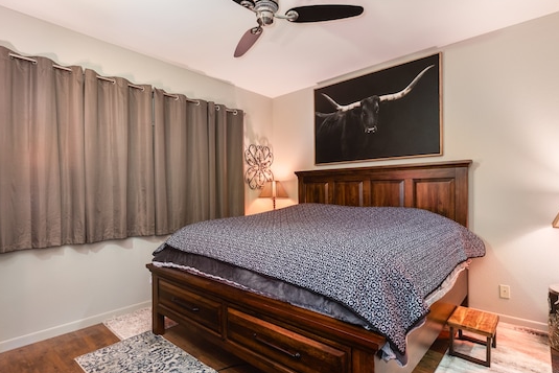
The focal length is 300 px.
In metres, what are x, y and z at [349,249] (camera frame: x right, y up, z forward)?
(0.34, -0.31, 1.45)

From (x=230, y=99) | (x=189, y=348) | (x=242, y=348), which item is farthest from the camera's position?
(x=230, y=99)

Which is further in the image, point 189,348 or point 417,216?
point 417,216

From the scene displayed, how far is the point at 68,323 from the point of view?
2.39 meters

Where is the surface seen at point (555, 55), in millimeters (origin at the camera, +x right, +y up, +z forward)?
(2142, 1014, 2388)

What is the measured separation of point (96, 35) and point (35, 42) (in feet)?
1.53

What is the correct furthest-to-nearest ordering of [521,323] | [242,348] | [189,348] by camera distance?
[521,323] > [189,348] > [242,348]

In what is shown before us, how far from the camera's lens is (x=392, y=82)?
3.19 meters

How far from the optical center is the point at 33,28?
2.28 metres

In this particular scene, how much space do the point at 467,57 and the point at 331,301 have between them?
2656 millimetres

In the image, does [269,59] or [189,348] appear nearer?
[189,348]

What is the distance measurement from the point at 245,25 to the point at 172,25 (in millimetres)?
594

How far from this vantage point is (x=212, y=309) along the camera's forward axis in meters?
1.85

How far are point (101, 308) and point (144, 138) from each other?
1.60 metres

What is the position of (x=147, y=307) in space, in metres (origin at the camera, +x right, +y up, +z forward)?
(-1.31, -1.21, 2.90)

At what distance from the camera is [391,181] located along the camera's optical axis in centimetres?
311

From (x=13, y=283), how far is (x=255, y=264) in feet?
6.37

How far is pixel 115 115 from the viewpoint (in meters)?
2.65

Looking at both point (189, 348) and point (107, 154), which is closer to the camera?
point (189, 348)

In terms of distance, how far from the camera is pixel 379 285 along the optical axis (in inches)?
49.1

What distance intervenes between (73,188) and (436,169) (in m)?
3.21

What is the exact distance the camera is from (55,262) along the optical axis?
236 cm

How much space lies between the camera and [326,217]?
2711 millimetres
